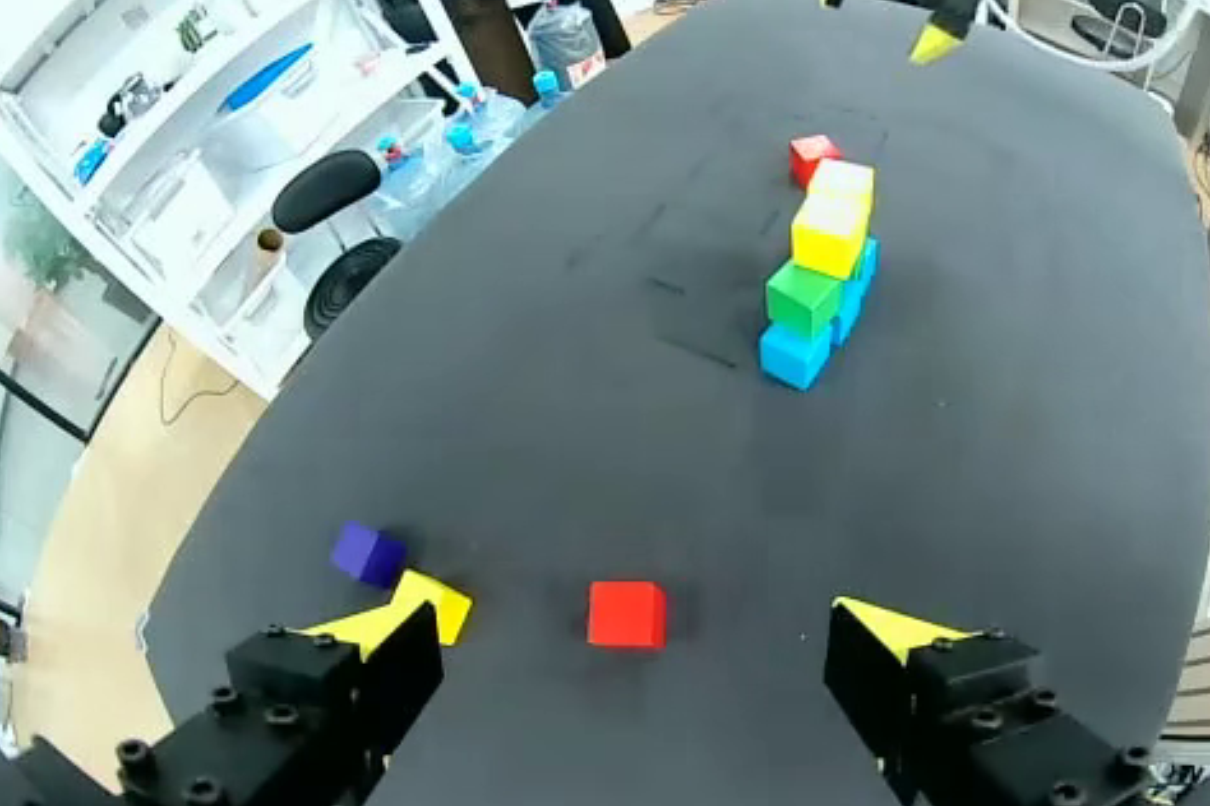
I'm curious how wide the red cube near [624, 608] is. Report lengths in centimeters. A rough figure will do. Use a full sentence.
The physical width of the red cube near [624, 608] comes out to 3 centimeters.
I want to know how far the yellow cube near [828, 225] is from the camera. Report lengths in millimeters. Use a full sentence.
The yellow cube near [828, 225] sits 238 millimeters from the camera.
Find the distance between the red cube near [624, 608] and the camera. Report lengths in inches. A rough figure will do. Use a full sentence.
Looking through the camera, the red cube near [624, 608] is about 9 inches away.
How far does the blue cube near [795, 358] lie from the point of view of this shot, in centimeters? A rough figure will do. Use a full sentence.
From the viewpoint of this photo, the blue cube near [795, 358] is 28 centimeters away.
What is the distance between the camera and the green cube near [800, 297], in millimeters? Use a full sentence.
From where the picture was taken, the green cube near [800, 297] is about 257 millimeters away.
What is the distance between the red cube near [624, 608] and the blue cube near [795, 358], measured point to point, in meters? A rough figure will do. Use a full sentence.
Between the red cube near [624, 608] and the blue cube near [795, 358], the distance is 0.16 meters.
